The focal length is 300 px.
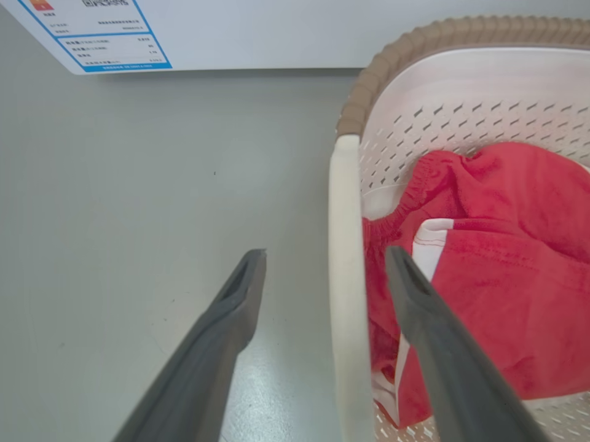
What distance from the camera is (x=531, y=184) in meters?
0.197

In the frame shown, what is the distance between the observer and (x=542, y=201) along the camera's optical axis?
0.644 feet

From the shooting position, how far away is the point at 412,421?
17.8 centimetres

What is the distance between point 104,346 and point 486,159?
12.60 inches

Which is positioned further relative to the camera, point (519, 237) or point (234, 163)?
point (234, 163)

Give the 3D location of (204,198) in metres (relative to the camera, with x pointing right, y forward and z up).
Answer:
(-0.076, 0.269, 0.019)

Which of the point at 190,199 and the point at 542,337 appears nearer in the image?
the point at 542,337

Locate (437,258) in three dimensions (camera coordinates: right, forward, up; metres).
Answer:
(0.095, 0.192, -0.025)

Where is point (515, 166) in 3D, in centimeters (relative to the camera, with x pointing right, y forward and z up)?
(15.7, 19.8, 4.0)

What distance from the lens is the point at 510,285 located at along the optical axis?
0.562 ft

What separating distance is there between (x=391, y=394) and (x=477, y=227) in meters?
0.127

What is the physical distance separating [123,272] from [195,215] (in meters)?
0.074

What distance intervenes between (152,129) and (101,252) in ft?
0.372

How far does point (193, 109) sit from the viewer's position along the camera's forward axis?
0.907 feet

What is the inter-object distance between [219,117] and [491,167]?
22.3 centimetres

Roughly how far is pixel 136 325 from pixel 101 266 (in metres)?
0.059

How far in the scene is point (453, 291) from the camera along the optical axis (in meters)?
0.184

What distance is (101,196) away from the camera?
0.277m

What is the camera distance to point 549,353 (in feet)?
0.539

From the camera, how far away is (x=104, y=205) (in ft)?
0.906

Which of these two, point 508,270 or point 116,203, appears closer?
point 508,270
